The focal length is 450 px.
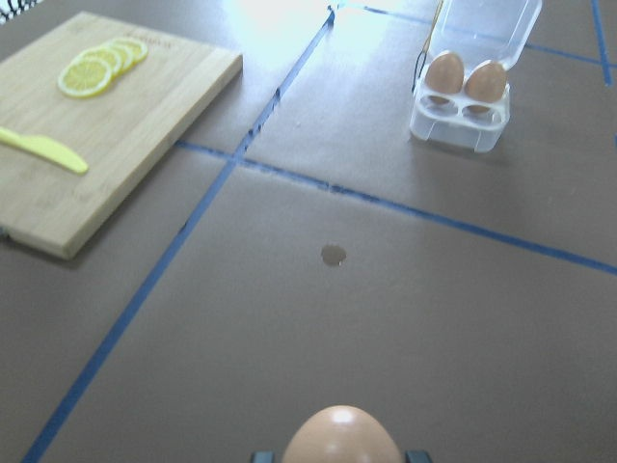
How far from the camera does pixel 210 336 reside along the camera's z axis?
337 millimetres

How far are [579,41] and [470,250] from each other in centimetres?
49.0

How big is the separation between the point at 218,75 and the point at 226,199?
0.185m

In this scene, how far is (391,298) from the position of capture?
0.368 m

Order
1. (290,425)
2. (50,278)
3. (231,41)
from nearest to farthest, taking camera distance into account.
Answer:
(290,425), (50,278), (231,41)

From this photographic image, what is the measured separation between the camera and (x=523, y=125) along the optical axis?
53.2 cm

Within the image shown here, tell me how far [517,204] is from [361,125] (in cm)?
18.9

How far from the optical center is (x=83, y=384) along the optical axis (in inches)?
12.12

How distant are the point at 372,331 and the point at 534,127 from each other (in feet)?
1.146

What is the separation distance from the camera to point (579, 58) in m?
0.647

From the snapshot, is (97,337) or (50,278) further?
(50,278)

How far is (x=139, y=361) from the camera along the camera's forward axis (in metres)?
0.322

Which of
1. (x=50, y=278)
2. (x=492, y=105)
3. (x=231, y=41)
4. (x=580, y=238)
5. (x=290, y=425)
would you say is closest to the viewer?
(x=290, y=425)

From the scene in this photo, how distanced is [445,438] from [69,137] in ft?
1.392

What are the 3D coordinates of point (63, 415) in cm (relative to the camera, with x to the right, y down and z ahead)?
(-16.2, 11.9, 29.4)

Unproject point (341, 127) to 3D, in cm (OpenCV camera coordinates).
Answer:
(3.7, -12.1, 51.2)

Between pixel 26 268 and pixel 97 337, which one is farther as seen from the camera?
pixel 26 268

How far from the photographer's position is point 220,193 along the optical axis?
0.433m

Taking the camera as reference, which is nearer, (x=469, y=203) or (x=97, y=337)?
(x=97, y=337)

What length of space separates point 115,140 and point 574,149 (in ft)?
1.631

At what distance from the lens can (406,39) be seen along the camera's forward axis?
65.3 centimetres

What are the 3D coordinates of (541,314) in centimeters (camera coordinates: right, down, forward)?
(19.0, 6.6, 36.6)

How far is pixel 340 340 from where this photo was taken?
34.1 centimetres
